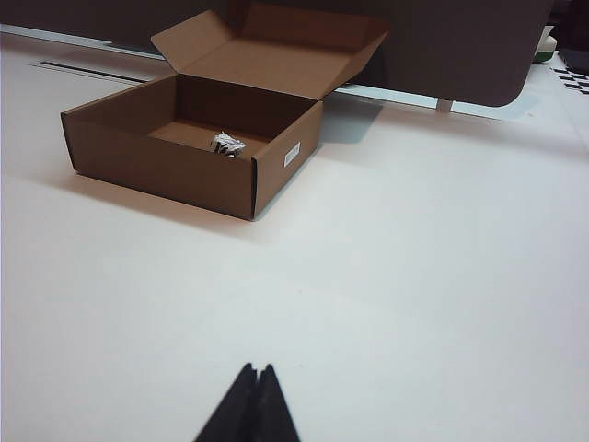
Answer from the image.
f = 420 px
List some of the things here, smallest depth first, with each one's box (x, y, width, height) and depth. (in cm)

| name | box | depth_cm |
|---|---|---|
| brown cardboard box | [62, 3, 325, 216] | 53.7 |
| dark gray divider panel | [0, 0, 553, 106] | 62.3 |
| white green object | [534, 26, 23, 38] | 101.9 |

